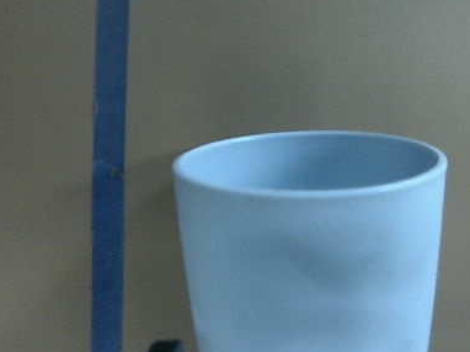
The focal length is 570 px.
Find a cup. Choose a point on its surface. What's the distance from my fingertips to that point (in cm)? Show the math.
Where the fingertips would meet: pixel (353, 350), depth ≈ 16.0 cm
Cup: pixel (310, 228), depth ≈ 13.9 cm
Ahead = object depth − fingertip depth = 13.9 − 16.0 = -2.1 cm
Right of the fingertips ≈ -1.2 cm
Down from the fingertips ≈ -3.7 cm
Straight-line distance = √(ahead² + right² + down²) = √((-2.1)² + (-1.2)² + (-3.7)²) = 4.4 cm
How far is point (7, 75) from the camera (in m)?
0.174
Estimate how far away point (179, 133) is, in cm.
19.3
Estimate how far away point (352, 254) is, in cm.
14.4
